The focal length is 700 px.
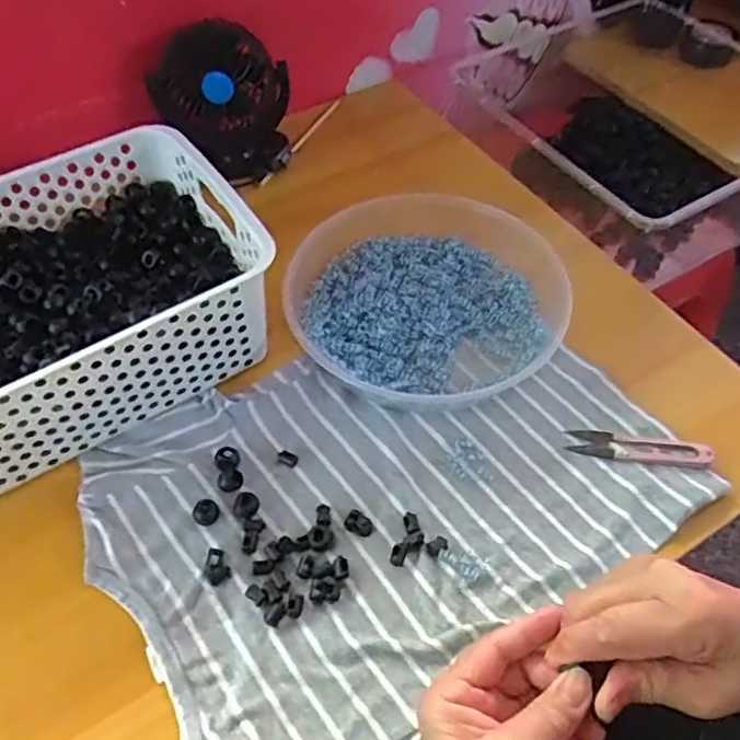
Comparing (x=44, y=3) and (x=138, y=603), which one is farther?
(x=44, y=3)

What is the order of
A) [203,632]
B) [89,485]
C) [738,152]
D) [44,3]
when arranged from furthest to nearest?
[738,152]
[44,3]
[89,485]
[203,632]

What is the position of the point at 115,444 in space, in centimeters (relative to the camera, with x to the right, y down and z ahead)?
(-18.9, 5.6, 52.2)

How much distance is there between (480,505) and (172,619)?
0.22 metres

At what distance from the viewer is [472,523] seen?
48.9cm

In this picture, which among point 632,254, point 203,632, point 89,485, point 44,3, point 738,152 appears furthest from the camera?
point 738,152

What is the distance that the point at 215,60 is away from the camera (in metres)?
0.65

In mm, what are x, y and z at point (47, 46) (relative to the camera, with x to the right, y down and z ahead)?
(-279, -280, 609)

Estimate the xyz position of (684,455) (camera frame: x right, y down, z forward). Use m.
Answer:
(0.231, 0.063, 0.517)

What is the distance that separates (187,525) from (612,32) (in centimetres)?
80.3

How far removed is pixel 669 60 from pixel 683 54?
20 millimetres

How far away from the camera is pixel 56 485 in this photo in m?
0.51

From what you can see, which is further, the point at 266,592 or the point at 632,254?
the point at 632,254

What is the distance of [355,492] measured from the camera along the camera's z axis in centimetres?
50.3

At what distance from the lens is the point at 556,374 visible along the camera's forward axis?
559 mm

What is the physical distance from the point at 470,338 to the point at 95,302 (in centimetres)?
29.3

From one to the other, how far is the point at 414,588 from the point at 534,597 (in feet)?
0.26

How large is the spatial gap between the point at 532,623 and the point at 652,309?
342 mm

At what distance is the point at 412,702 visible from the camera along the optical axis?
41.9cm

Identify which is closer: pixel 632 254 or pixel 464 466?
pixel 464 466

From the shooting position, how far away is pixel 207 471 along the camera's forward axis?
0.51 meters

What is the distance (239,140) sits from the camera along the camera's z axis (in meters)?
0.70

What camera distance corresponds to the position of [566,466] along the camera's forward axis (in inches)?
20.46
